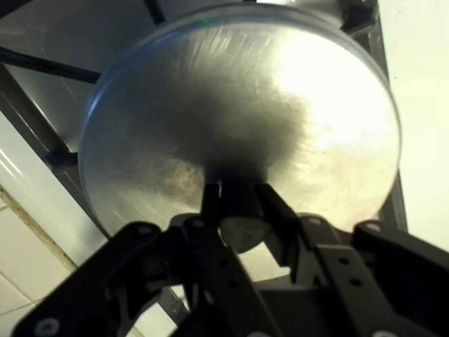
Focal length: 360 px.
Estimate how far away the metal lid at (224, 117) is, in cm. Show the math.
Actual span: about 13.4 cm
Edges: (82, 120), (397, 114)
Span in pixels = sqrt((397 - 82)^2 + (120 - 114)^2) = 315 px
Depth = focal length * actual span / span in pixels = 360 * 13.4 / 315 = 15.3 cm
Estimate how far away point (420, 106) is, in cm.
28.3
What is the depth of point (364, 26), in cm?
23.9
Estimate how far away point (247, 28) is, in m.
0.13
